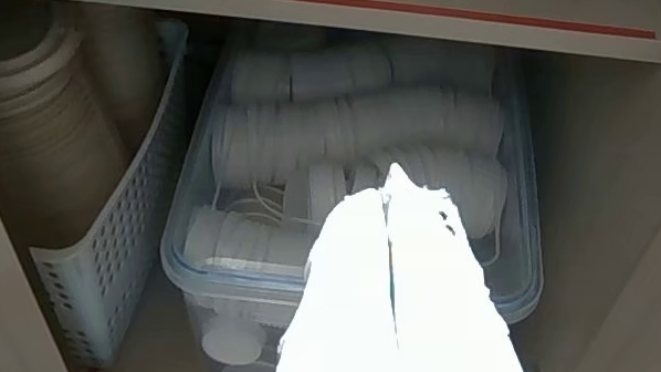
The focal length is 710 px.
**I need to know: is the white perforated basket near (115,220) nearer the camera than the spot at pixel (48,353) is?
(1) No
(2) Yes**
(1) No

